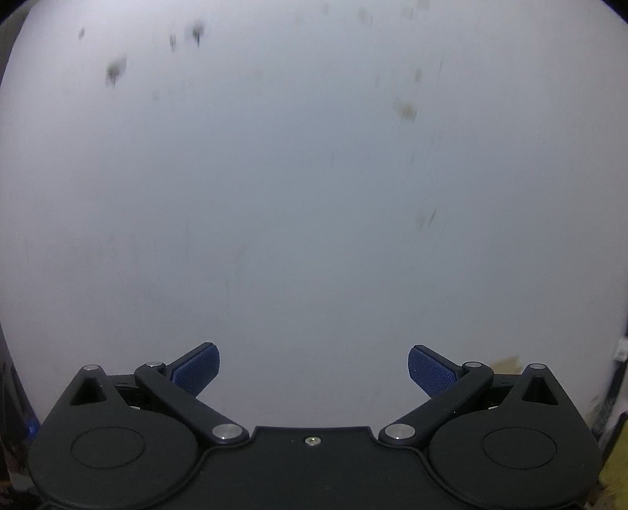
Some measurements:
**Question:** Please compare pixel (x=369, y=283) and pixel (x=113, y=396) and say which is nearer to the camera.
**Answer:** pixel (x=113, y=396)

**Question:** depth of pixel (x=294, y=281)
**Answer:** roughly 16.5 inches

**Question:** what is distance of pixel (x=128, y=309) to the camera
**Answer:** roughly 17.7 inches

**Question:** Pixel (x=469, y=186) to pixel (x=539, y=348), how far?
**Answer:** roughly 12.6 inches

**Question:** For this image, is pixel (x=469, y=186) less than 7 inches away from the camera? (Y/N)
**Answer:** N

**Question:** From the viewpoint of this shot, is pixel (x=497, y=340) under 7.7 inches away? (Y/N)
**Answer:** N

